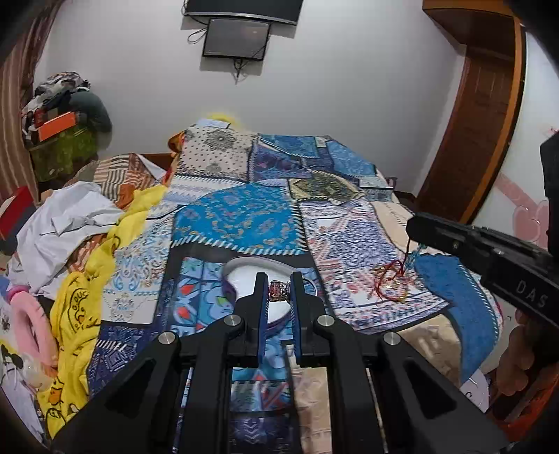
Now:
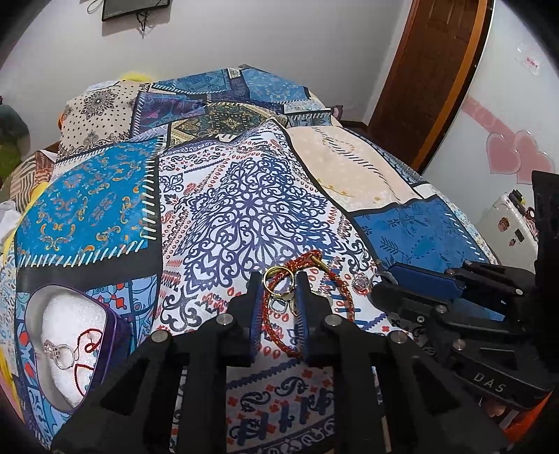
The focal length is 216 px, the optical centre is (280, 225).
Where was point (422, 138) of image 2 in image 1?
[462, 212]
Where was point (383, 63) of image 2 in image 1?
[435, 137]
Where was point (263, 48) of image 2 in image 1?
[336, 116]
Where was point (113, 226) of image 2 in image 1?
[277, 238]
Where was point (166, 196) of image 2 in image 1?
[309, 230]
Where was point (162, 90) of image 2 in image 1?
[267, 145]
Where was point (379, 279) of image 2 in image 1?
[417, 281]
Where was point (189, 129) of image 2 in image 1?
[304, 188]
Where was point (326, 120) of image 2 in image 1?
[388, 196]
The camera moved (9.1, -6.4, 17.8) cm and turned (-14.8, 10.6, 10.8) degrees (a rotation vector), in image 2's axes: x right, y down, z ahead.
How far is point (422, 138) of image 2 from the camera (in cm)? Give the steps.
Same point in image 1: (462, 212)
Lens distortion: too large to triangulate
Depth ≈ 132.5 cm
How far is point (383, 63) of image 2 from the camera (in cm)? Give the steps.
Same point in image 1: (435, 137)
Lens distortion: too large to triangulate
Depth ≈ 144.3 cm
